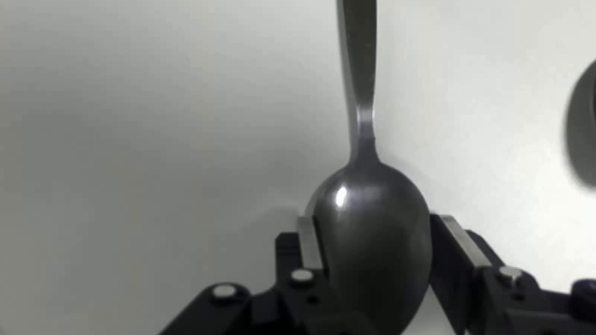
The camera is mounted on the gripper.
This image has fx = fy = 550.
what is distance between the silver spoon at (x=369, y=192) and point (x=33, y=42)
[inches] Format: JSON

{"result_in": 5.1}

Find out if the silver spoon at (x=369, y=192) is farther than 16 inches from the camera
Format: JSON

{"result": false}

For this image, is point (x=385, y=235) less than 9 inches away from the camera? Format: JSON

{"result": true}

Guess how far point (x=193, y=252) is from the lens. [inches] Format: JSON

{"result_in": 7.4}

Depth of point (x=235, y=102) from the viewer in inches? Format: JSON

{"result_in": 7.4}

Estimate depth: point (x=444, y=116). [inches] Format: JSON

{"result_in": 7.1}

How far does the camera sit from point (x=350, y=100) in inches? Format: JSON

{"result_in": 7.2}

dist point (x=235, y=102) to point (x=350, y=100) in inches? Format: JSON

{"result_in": 1.5}

